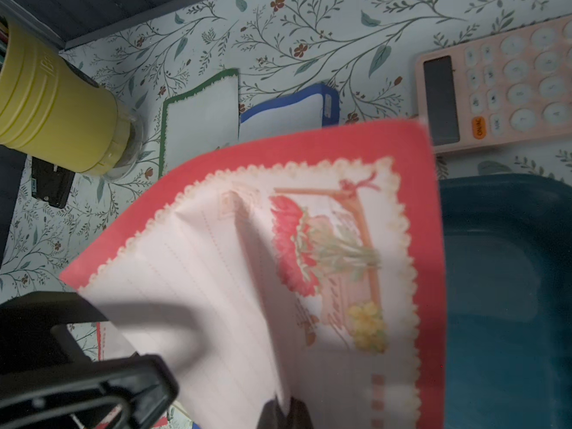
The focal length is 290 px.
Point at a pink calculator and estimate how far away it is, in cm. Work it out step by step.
Pixel: (533, 78)
Opposite edges: (519, 28), (544, 138)
Size in pixels = sqrt((544 - 519)^2 + (138 - 28)^2) = 113 px
Real size ≈ 8.6 cm
Depth = focal length * real size / size in pixels = 290 * 8.6 / 113 = 22.1 cm
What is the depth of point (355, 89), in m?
0.29
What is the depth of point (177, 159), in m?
0.37
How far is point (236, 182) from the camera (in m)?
0.08
